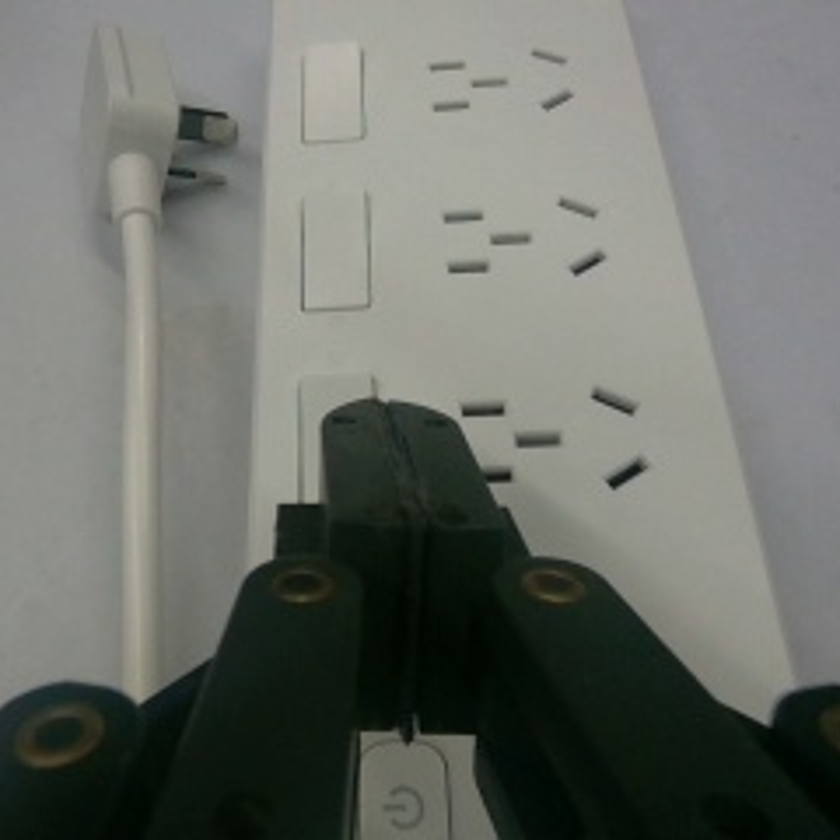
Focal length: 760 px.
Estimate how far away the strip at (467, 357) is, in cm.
14.0
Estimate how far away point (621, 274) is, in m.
0.147
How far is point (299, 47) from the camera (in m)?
0.183
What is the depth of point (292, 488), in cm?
13.5
